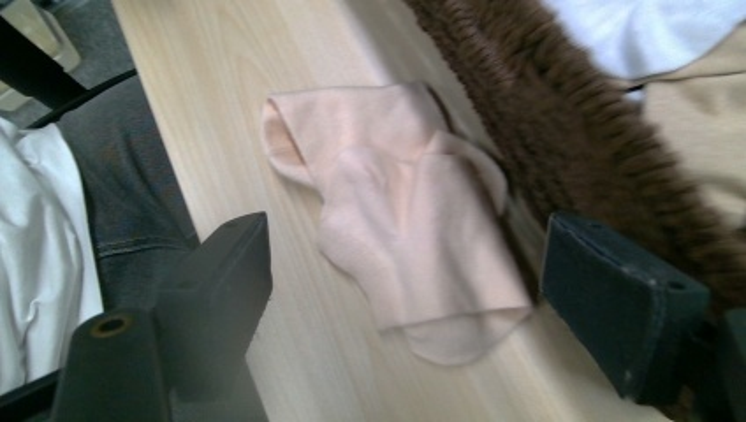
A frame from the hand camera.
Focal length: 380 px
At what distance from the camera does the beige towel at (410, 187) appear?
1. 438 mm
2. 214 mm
2
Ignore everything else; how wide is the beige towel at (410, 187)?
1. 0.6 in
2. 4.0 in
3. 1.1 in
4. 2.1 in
2
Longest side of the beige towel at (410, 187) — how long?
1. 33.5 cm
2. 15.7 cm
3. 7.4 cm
2
